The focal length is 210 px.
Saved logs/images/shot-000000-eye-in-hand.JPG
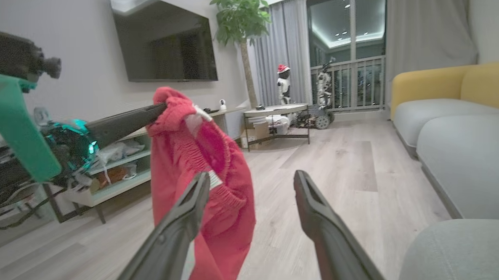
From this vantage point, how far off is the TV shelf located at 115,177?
157 cm
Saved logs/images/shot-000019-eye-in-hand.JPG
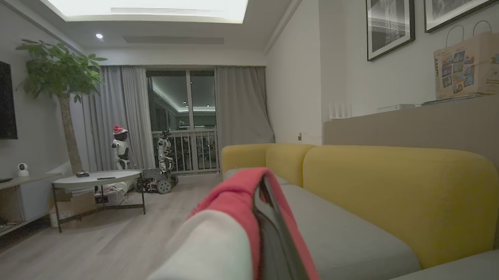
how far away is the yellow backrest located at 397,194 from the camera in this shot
86 cm
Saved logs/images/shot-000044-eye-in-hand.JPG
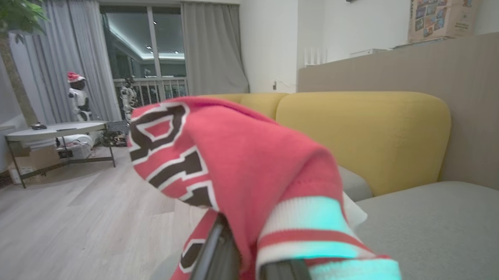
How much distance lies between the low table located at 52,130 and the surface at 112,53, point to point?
220 cm
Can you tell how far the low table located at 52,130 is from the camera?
182 cm
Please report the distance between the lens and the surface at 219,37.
360 cm
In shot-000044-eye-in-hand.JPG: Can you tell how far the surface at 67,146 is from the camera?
239 cm
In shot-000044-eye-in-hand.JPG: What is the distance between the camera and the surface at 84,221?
126 cm
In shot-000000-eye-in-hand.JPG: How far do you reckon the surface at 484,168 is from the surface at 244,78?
310 cm
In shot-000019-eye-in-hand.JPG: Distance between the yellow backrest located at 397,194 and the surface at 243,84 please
338 cm
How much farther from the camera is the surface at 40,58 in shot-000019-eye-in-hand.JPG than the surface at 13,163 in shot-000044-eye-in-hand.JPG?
53 cm
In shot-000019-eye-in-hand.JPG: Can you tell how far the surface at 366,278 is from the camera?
64 cm
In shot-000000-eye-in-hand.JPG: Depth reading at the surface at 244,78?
345 cm
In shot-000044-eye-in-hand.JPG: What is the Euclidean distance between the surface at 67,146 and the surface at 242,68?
274 cm
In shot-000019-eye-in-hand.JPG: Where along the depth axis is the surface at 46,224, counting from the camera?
213 cm
